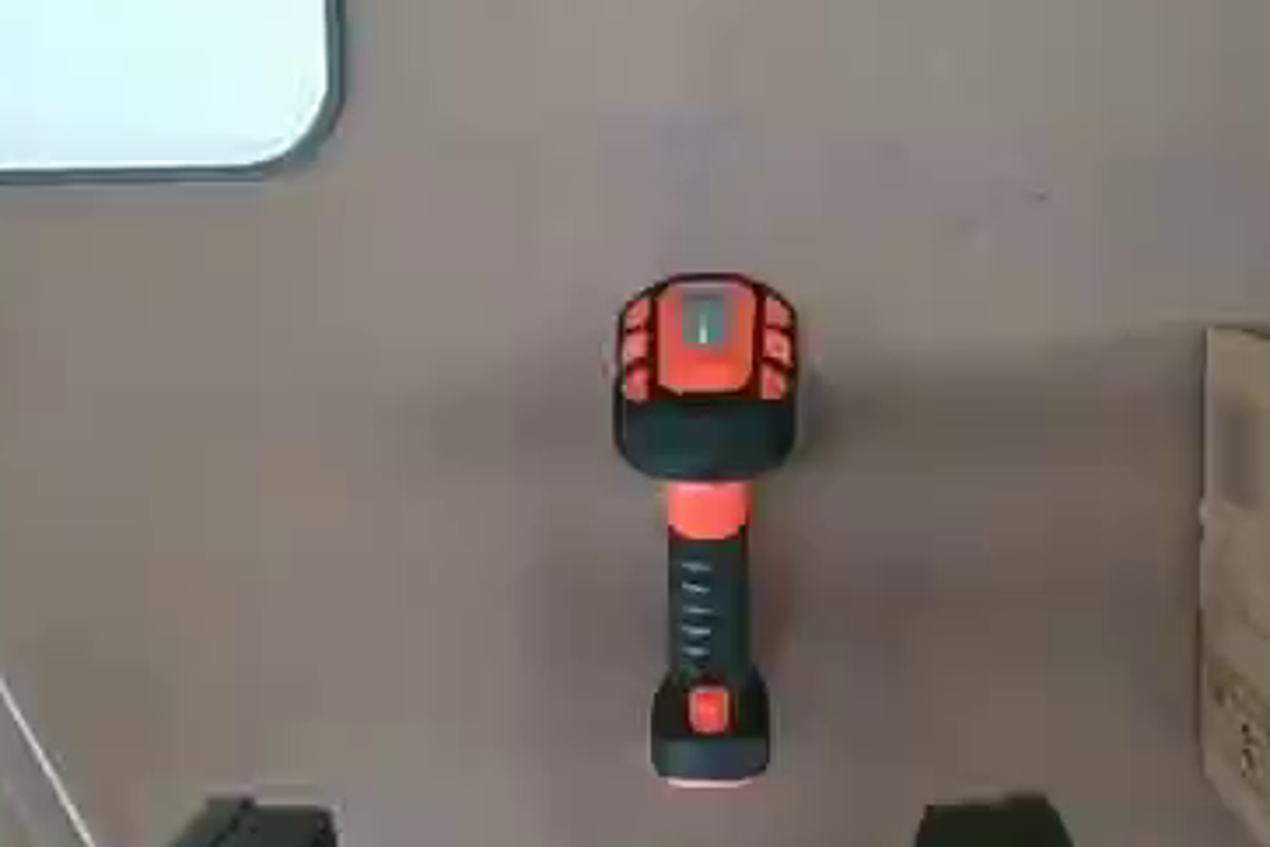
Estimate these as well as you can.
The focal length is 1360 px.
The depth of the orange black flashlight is 0.492 m.
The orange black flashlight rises 0.099 m from the table.
